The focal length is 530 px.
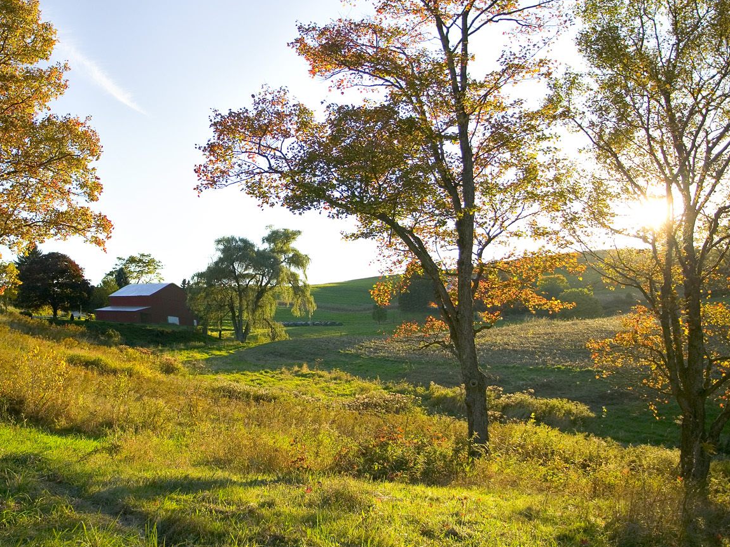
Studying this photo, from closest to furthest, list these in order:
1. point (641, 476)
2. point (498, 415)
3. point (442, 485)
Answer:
1. point (442, 485)
2. point (641, 476)
3. point (498, 415)

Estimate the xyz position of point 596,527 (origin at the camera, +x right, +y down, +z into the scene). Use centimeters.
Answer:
(270, 299, 650)

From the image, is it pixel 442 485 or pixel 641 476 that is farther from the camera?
pixel 641 476

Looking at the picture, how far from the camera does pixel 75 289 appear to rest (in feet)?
167

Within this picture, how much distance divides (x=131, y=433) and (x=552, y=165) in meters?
11.2

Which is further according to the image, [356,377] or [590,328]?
[590,328]

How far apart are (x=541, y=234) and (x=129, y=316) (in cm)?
6787

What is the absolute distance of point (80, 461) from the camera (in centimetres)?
727

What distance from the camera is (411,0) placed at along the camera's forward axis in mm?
12899

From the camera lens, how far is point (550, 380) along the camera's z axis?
30.0 m

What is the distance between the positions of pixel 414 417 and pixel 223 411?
6.35 m

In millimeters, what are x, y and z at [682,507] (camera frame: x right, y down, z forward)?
(3937, 2922, 7002)

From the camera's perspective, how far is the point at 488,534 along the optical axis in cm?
576

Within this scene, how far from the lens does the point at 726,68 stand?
11650 millimetres

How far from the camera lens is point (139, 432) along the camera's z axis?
1112 centimetres

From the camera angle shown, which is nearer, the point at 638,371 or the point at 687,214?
the point at 687,214

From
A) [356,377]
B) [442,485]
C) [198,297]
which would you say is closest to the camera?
[442,485]

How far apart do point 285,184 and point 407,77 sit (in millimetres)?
3691

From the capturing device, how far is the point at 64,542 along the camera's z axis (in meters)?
4.05

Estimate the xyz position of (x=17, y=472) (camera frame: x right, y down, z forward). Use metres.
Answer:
(-4.06, 2.33, 5.84)

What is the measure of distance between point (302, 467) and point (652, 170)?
10.3 metres

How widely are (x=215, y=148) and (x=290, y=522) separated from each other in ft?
27.9

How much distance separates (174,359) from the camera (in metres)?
31.4
